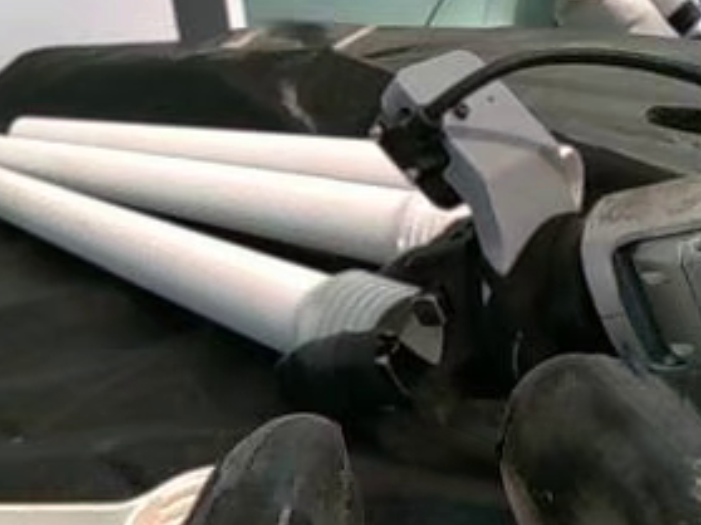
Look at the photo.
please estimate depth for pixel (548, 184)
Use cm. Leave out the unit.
35.3

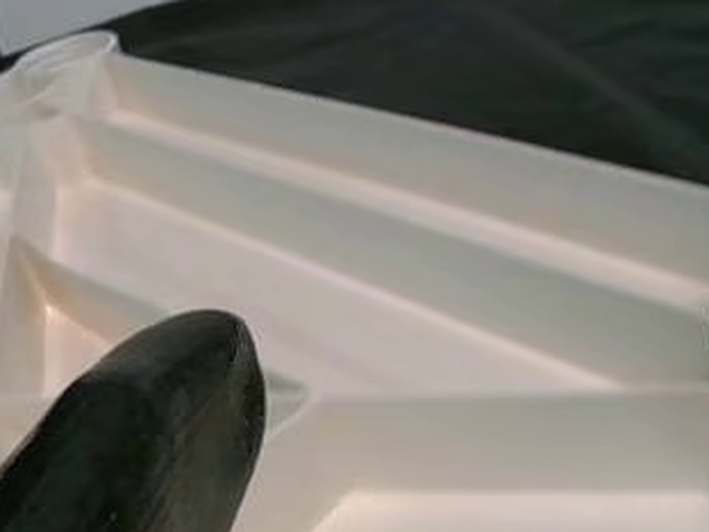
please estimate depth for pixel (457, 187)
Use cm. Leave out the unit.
32.0

